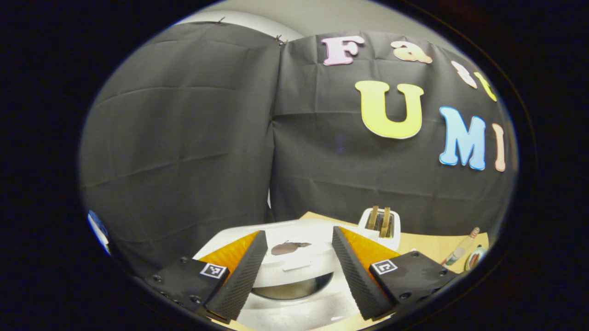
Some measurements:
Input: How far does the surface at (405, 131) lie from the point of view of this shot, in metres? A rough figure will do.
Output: 0.51 m
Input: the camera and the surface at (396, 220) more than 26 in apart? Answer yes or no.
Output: No
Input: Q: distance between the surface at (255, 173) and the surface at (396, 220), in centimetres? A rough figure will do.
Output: 84 cm
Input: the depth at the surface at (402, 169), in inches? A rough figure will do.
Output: 22 in
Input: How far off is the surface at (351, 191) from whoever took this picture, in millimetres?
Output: 717 mm
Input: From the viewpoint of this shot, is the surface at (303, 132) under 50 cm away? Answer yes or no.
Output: No
